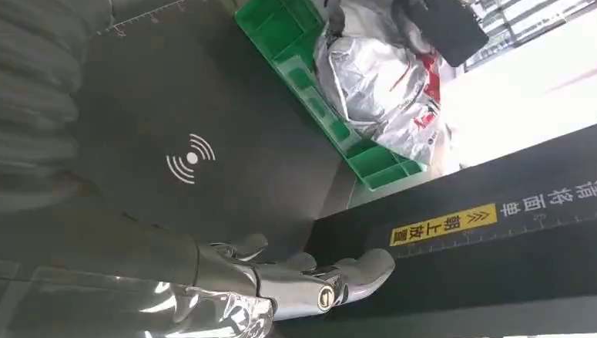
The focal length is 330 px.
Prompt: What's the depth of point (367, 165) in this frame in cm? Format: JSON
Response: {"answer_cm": 57.2}

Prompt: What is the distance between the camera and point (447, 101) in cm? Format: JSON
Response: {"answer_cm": 369.6}

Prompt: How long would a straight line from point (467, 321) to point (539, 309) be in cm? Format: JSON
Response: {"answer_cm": 4.4}

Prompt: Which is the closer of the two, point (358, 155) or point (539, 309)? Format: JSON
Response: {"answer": "point (539, 309)"}

